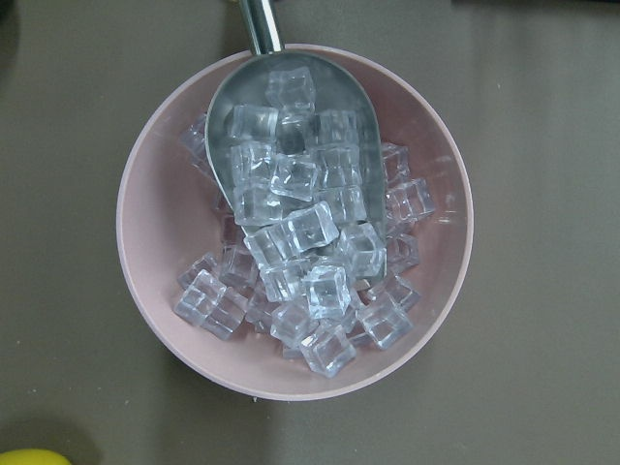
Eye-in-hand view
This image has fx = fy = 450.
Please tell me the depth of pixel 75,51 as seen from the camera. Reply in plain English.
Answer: Along the camera's viewing axis, pixel 75,51 is 35.9 cm out.
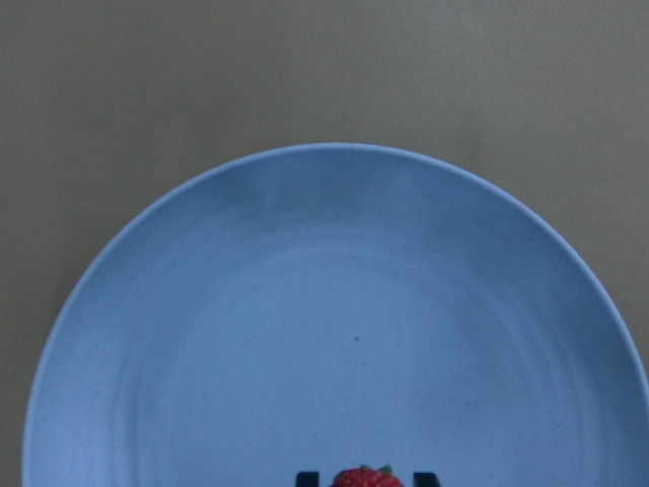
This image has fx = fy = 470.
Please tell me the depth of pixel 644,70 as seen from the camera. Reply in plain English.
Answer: Along the camera's viewing axis, pixel 644,70 is 20.3 cm out.
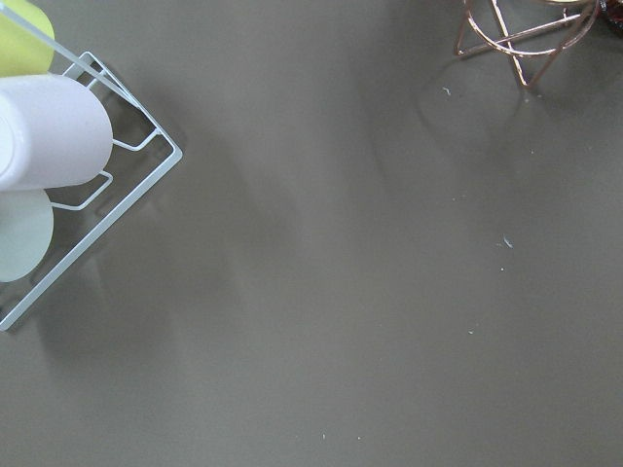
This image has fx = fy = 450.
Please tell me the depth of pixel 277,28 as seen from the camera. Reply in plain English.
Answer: Along the camera's viewing axis, pixel 277,28 is 39.1 cm out.
